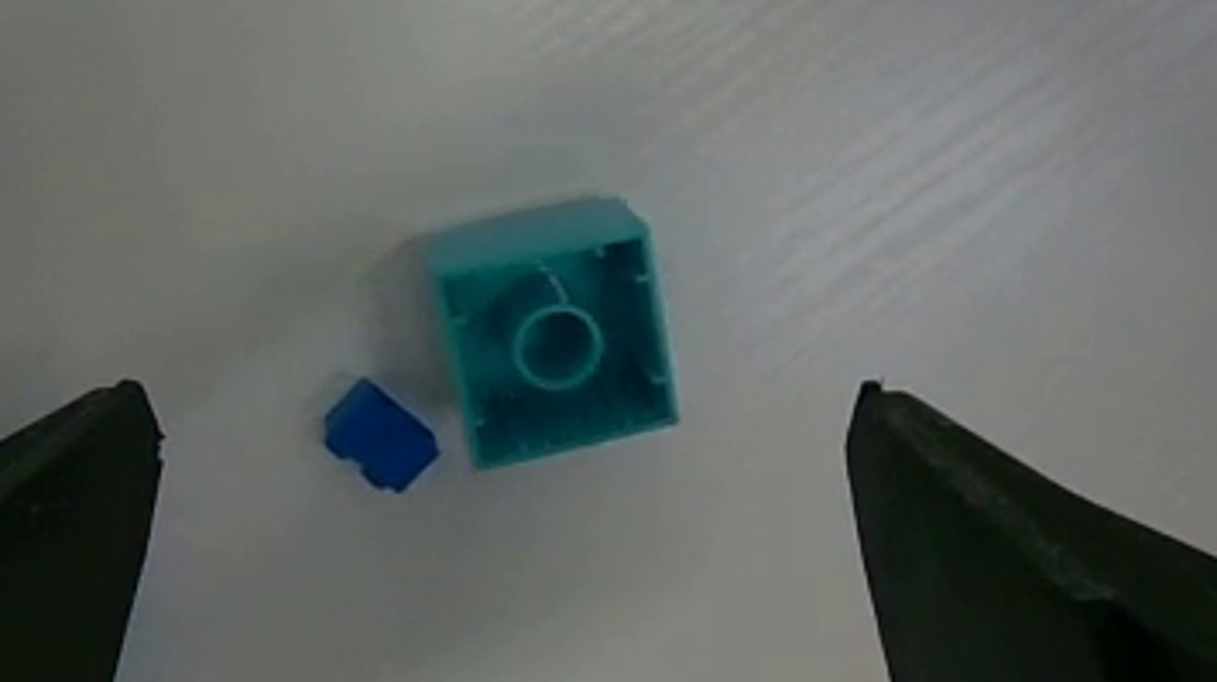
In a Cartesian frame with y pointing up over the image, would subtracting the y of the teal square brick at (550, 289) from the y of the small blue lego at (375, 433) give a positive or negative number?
negative
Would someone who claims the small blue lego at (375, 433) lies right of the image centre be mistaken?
yes
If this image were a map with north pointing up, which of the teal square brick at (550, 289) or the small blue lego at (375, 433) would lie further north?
the teal square brick
